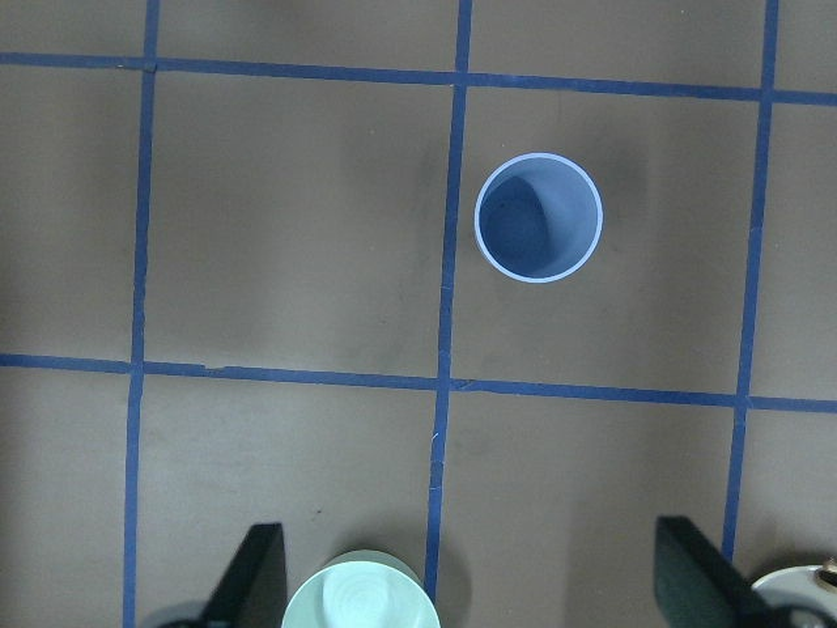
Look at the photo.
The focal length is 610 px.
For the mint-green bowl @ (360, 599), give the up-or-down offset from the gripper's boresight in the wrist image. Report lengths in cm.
20.5 centimeters down
